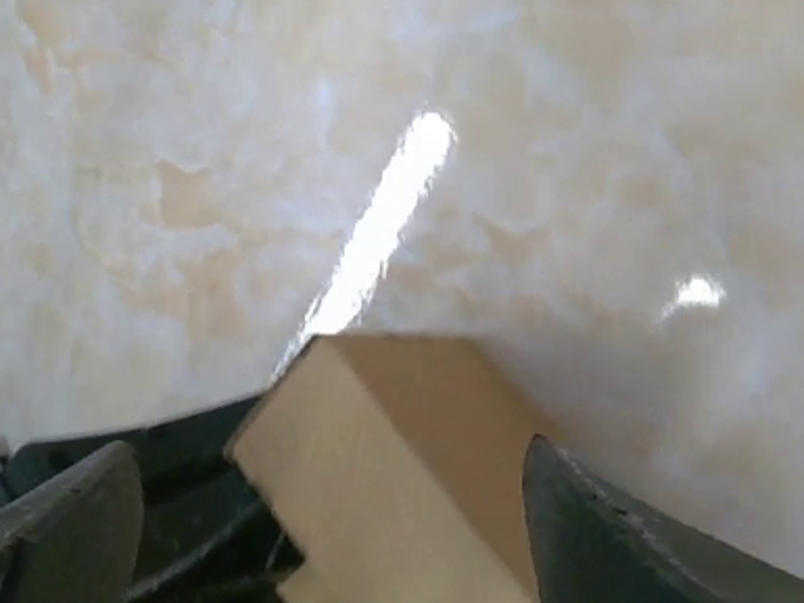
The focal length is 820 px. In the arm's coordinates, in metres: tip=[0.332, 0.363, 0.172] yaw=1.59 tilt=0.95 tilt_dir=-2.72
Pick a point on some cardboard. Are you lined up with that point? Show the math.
Cardboard: pixel (385, 449)
Going straight down, the gripper lands at: (553, 397)
Error right in the image ≈ -0.019 m
Error up in the image ≈ -0.008 m
Image right, in the arm's axes = (cos(yaw), sin(yaw)) = (cos(1.59), sin(1.59)) = (-0.019, 1.000)
Image up, in the arm's axes = (-sin(yaw), cos(yaw)) = (-1.000, -0.019)
Move = error right · image right + error up · image up = -0.019 · (-0.019, 1.000) + (-0.008) · (-1.000, -0.019) = (0.008, -0.019) m
Goal = tip + move = (0.332, 0.363) + (0.008, -0.019) = (0.340, 0.344) m
Length of the move = √(0.008² + (-0.019)²) = 0.021 m
Lined up (within 0.02 m)? 0.021 ≥ 0.02, so no
